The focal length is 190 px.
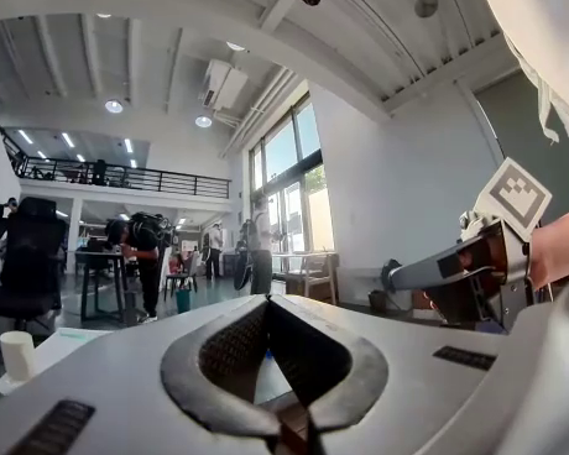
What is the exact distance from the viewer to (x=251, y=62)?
389.3 centimetres

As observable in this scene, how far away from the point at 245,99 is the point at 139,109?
3.972 meters

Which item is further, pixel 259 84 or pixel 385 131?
pixel 259 84

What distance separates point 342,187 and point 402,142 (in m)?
1.120

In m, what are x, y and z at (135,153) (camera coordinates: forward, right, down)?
(5.572, -5.802, -2.789)

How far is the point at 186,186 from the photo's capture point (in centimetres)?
595.3

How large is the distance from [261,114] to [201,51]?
2.538 meters

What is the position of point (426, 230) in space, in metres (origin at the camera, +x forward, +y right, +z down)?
(1.934, 1.643, 0.069)

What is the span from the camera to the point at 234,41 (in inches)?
38.88

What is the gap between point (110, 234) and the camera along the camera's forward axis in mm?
1314

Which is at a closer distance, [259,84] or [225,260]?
[259,84]

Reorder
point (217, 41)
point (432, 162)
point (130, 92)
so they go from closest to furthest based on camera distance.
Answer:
point (432, 162)
point (217, 41)
point (130, 92)

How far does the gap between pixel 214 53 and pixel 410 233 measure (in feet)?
19.889

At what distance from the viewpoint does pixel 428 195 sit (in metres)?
1.887

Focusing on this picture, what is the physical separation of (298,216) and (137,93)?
21.962 ft

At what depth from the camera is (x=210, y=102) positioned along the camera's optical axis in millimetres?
4121

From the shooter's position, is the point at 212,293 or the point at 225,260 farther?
the point at 225,260

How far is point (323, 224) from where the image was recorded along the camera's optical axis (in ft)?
12.051

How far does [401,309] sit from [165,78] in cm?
782.5

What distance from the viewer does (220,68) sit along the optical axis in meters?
3.446

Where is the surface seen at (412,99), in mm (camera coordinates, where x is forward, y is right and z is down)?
(1802, 1659, -1540)

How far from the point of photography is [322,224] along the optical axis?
12.159 feet

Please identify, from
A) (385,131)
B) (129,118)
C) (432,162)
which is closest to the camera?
(432,162)
